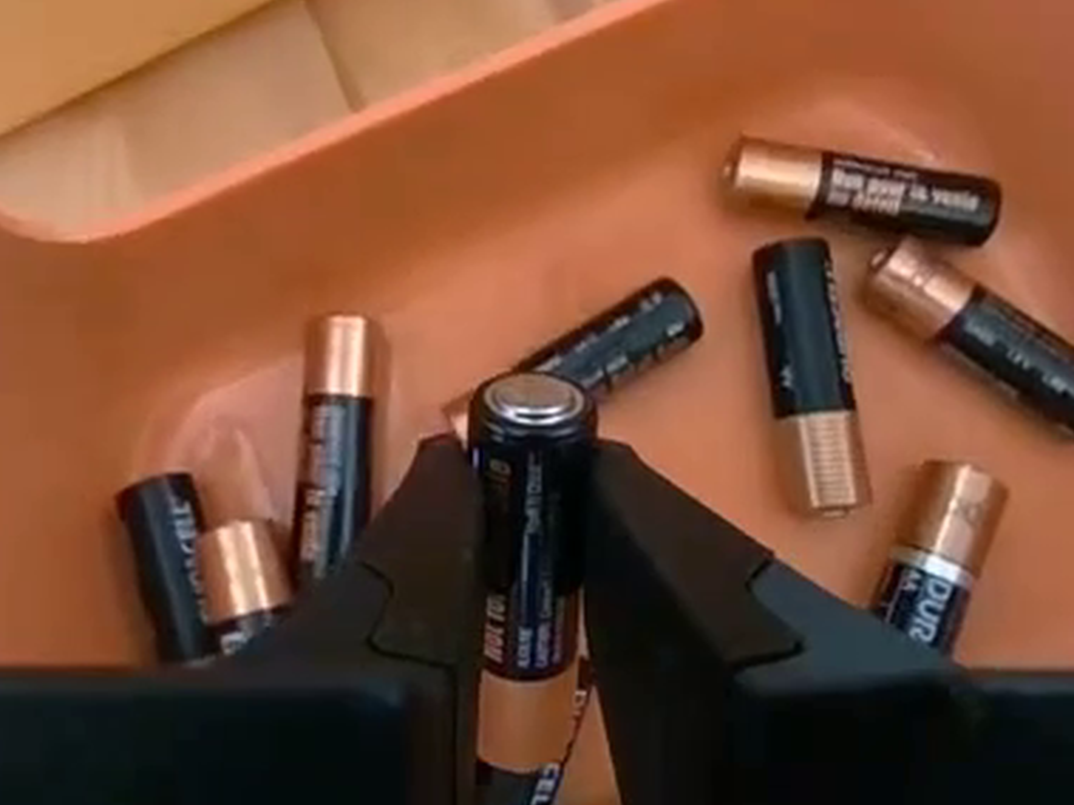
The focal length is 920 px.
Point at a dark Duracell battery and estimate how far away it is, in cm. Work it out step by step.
Position in the image: (933, 301)
Edges: (981, 372), (1019, 313)
Size in the image = sqrt((1019 - 981)^2 + (372 - 313)^2) = 70 px
True size: about 1.2 cm
Depth = focal length * true size / size in the image = 920 * 1.2 / 70 = 15.8 cm
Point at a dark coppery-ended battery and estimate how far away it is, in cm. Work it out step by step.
Position in the image: (794, 267)
Edges: (791, 242), (829, 515)
Size in the image = sqrt((829 - 791)^2 + (515 - 242)^2) = 276 px
True size: about 4.8 cm
Depth = focal length * true size / size in the image = 920 * 4.8 / 276 = 16.0 cm
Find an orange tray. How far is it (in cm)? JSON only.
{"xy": [990, 26], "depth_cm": 15.3}
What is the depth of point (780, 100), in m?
0.18
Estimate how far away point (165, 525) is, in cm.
15.6
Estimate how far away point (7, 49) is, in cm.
15.9
